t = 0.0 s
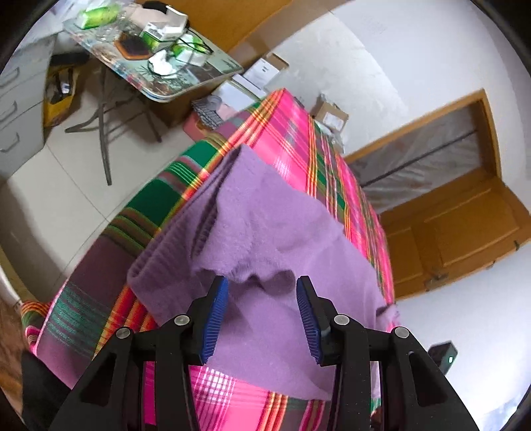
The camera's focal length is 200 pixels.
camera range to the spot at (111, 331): 3in.
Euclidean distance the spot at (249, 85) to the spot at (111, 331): 53in.
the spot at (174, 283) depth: 4in.
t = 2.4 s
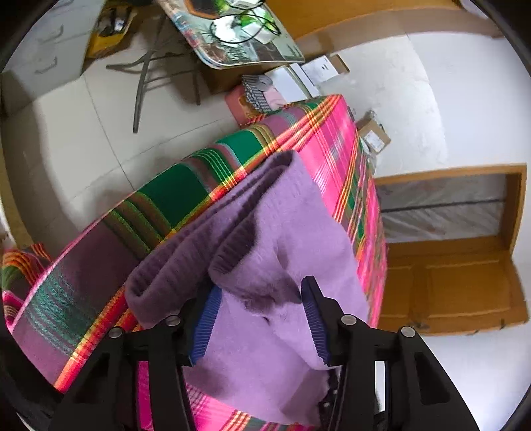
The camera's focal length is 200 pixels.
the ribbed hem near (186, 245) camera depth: 4in.
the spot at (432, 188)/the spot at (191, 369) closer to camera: The spot at (191, 369).
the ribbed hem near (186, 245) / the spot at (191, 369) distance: 3in.
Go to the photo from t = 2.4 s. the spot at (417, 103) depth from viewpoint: 33in.
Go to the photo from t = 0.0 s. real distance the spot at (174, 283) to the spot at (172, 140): 45in.
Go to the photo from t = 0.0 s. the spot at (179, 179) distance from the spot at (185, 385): 6in.
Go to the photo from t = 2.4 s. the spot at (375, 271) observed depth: 22in.
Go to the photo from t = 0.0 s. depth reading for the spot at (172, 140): 40in.
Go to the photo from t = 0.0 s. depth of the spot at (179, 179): 6in.
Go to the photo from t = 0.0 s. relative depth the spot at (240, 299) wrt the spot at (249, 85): -35in.
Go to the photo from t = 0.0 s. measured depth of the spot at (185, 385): 2in.
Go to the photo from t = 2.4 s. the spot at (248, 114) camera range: 40in.
